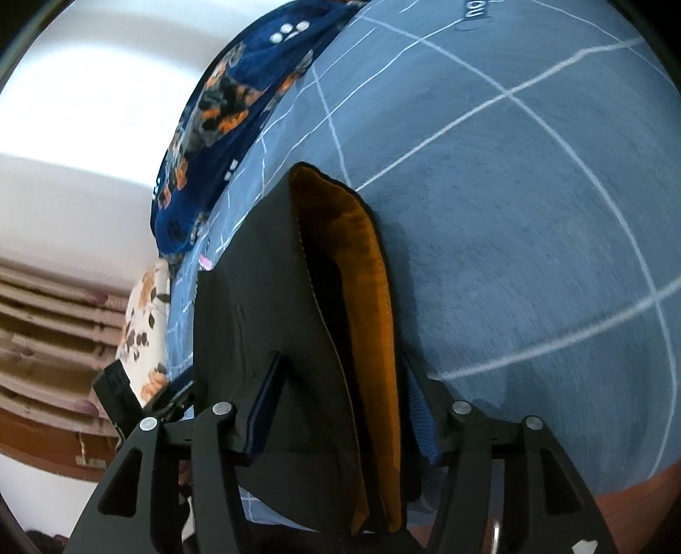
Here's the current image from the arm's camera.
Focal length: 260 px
Prompt: Quick one: the surface at (417, 83) or the surface at (539, 205), which is farther out from the camera? Return JSON.
Response: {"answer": "surface at (417, 83)"}

Prompt: Could you estimate how far the surface at (508, 272) is from the camera in inches? Return JSON.
Response: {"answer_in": 3}

Prompt: What's the depth to the surface at (145, 278) in inches? Return JSON.
Response: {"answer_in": 33}

Prompt: What distance is the surface at (364, 485) from the camera at in inches? Return JSON.
Response: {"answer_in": 4}

Prompt: From where this photo was taken, how far away is the surface at (421, 278) in inches? Return JSON.
Response: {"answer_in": 5}

Prompt: Compute the depth of the surface at (384, 319) in camera coordinates. In inches, please. Return JSON.
Response: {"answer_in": 4}

Prompt: How long would a straight line from the surface at (539, 205) to the surface at (145, 278) be in inches? Return JSON.
Response: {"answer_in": 45}

